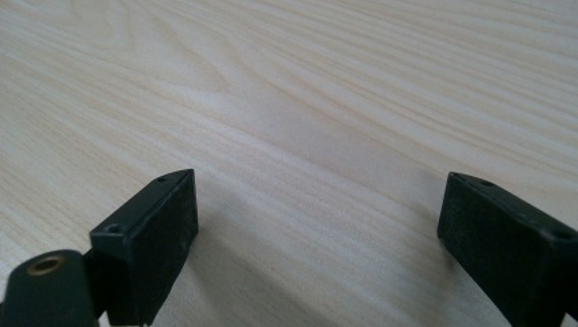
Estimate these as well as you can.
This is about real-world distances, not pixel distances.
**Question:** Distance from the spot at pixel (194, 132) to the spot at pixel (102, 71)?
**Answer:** 59 mm

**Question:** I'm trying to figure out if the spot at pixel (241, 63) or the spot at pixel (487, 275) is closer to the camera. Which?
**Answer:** the spot at pixel (487, 275)

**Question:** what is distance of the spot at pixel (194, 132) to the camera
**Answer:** 122 mm

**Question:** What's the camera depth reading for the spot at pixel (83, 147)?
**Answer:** 118 mm

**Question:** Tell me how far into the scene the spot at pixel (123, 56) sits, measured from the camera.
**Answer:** 142 mm

